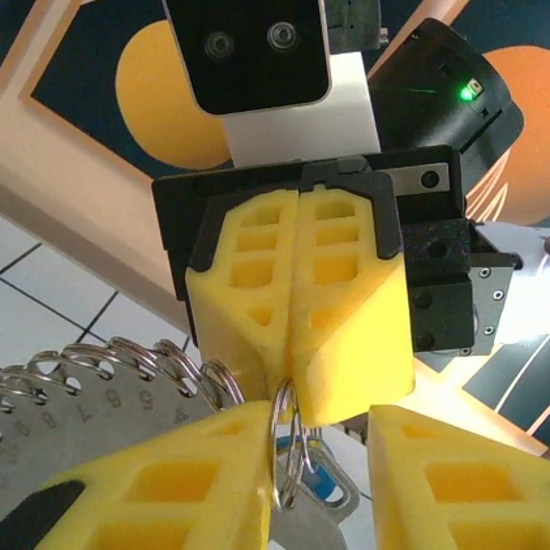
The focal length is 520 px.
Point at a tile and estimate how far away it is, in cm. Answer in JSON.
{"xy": [46, 275], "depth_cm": 54.6}
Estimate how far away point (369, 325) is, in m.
0.107
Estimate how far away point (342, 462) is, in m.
0.624
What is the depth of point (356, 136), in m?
0.178
